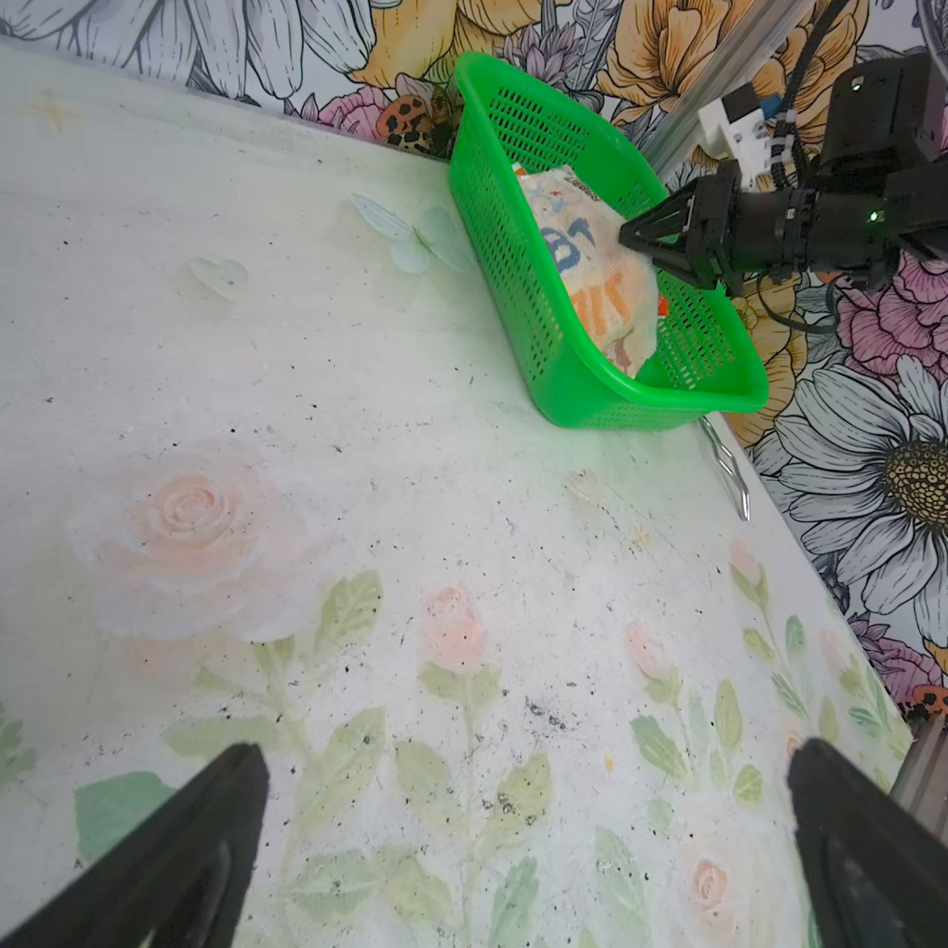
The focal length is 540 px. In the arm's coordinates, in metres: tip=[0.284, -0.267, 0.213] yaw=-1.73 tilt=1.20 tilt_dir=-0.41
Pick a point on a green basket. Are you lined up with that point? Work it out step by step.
Green basket: at (613, 403)
Spot straight below the gripper: (262, 867)
Error right in the image ≈ 0.163 m
Error up in the image ≈ 0.277 m
Image right, in the arm's axes = (cos(yaw), sin(yaw)) = (cos(-1.73), sin(-1.73)) = (-0.159, -0.987)
Image up, in the arm's axes = (-sin(yaw), cos(yaw)) = (0.987, -0.159)
Move = error right · image right + error up · image up = 0.163 · (-0.159, -0.987) + 0.277 · (0.987, -0.159) = (0.247, -0.205) m
Goal = tip + move = (0.284, -0.267) + (0.247, -0.205) = (0.531, -0.472) m
Distance to move = √(0.247² + (-0.205)²) = 0.321 m
Lined up (within 0.02 m)? 0.321 ≥ 0.02, so no
